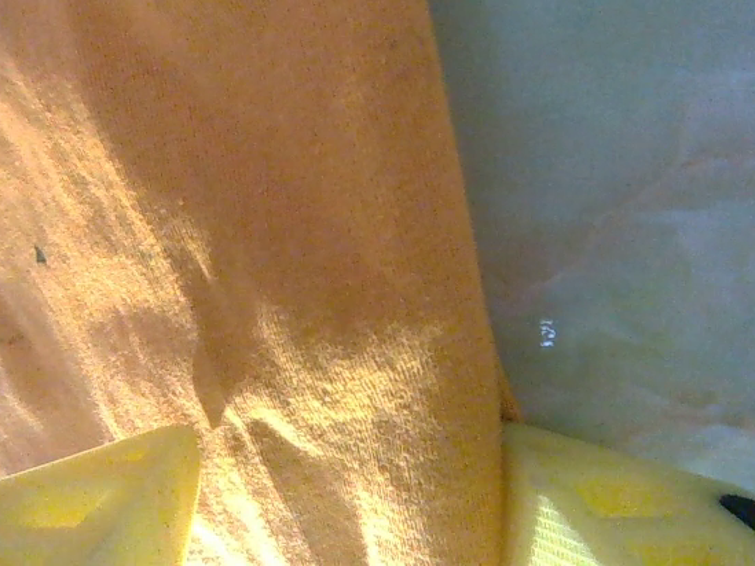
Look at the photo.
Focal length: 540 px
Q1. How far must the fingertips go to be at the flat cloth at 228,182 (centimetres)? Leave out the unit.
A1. 4.9

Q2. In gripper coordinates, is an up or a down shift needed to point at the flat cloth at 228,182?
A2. up

